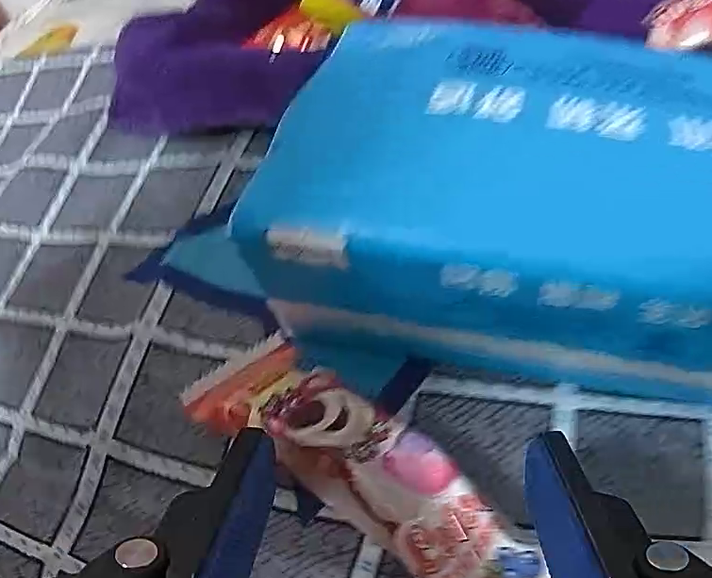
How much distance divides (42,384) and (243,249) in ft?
0.336

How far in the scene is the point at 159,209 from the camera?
21.4 centimetres

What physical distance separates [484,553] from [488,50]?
122 millimetres

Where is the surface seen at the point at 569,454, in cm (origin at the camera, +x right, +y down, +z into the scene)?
(4.0, 3.1, 10.1)

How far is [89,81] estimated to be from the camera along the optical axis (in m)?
0.281

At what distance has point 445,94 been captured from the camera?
133 millimetres

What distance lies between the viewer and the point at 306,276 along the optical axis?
135 mm

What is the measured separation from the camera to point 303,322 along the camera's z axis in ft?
0.525

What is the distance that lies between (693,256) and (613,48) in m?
0.068

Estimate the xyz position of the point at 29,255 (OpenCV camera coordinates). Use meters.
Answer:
(-0.137, -0.014, 0.217)

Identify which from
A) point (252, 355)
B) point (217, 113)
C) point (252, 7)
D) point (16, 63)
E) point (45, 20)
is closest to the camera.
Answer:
point (252, 355)

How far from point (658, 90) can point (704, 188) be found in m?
0.032

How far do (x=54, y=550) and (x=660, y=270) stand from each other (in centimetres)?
17.1

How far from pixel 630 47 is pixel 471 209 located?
0.073 metres

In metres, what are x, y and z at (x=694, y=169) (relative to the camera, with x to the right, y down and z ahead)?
(0.072, -0.026, 0.108)

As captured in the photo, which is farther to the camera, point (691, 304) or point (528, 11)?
point (528, 11)

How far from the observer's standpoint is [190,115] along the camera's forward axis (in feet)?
0.736

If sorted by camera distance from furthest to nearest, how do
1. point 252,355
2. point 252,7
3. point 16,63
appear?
point 16,63
point 252,7
point 252,355

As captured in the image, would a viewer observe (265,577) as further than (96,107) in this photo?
No

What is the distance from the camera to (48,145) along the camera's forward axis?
10.12 inches

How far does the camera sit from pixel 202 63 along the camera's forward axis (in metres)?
0.209

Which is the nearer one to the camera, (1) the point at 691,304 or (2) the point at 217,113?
(1) the point at 691,304

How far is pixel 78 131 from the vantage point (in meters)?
0.257
